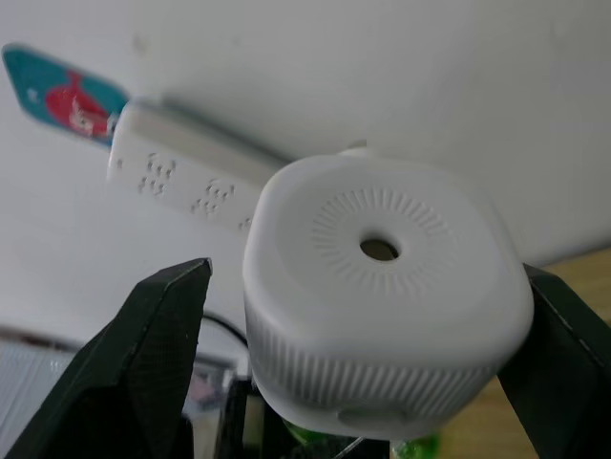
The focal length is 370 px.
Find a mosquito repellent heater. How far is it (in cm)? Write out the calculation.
Pixel: (387, 291)
Opposite edges: (245, 296), (531, 296)
Apparent size = 531 − 245 = 286 px
Actual size ≈ 5.4 cm
Distance = focal length × actual size / apparent size = 370 × 5.4 / 286 = 7.0 cm
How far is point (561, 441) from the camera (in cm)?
6.6
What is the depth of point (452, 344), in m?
0.063
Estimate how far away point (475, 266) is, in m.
0.073
